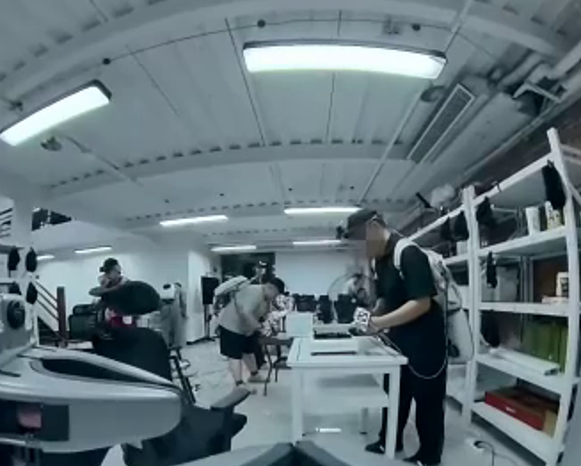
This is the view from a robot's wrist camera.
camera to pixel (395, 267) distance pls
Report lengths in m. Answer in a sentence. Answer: That's 1.38 meters.
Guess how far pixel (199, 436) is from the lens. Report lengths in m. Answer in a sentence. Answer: That's 0.94 meters.
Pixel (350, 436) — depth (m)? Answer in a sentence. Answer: It's about 1.60 meters away.
